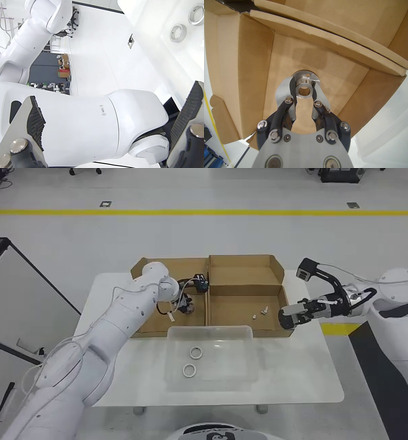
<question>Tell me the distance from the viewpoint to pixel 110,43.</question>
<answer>approx. 2.50 m</answer>
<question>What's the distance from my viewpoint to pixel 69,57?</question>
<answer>approx. 4.73 m</answer>
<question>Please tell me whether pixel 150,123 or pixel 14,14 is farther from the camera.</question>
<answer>pixel 14,14</answer>
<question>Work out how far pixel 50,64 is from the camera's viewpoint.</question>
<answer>approx. 4.33 m</answer>
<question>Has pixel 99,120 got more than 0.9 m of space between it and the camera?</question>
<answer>nope</answer>
